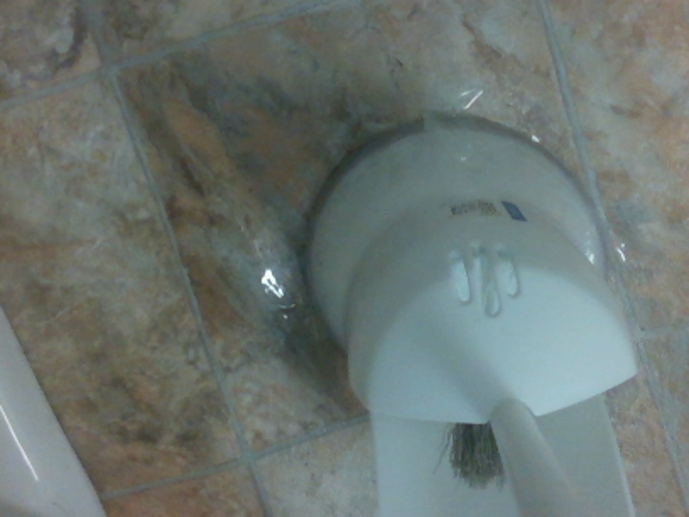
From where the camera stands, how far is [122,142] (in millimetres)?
439

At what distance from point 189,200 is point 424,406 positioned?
18.2 cm

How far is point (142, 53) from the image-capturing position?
16.85 inches

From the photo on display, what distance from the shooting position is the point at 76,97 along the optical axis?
17.04 inches

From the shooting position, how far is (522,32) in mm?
427

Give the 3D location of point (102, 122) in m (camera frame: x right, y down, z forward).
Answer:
(-0.103, -0.058, 0.436)

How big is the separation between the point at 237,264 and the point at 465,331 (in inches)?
6.92

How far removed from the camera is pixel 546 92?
434 mm

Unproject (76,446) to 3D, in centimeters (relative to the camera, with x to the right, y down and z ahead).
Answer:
(-12.2, 8.5, 47.7)

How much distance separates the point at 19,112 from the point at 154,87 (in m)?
0.058

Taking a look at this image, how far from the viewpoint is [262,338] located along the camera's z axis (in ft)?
1.527

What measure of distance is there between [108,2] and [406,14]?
4.87 inches

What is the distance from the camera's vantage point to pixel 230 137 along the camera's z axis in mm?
439

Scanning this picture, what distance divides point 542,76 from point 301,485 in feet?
0.714

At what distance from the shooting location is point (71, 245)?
45.1cm

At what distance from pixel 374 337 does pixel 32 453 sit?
0.684 ft

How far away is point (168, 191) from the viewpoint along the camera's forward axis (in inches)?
17.54

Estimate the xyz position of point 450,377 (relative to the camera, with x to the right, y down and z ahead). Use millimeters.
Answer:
(31, 35, 301)
